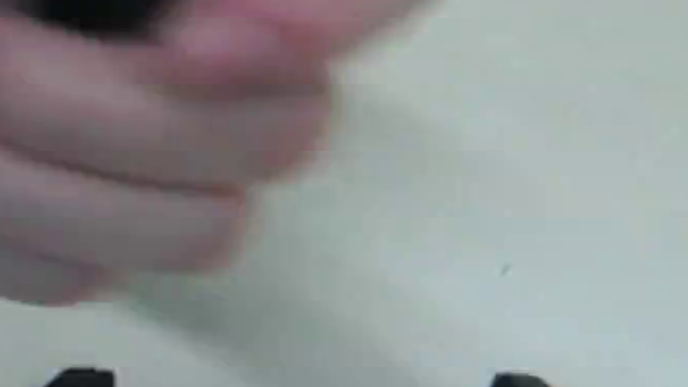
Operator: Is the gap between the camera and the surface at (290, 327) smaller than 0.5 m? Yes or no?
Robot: Yes.
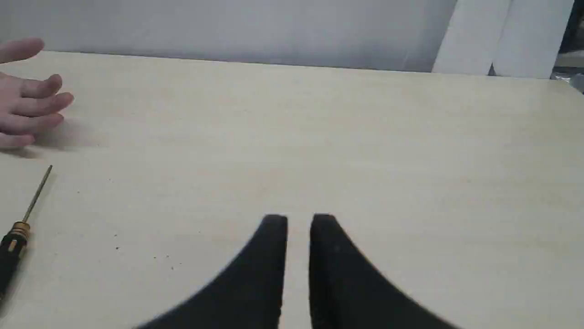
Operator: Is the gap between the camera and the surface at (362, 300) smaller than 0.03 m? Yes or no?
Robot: No.
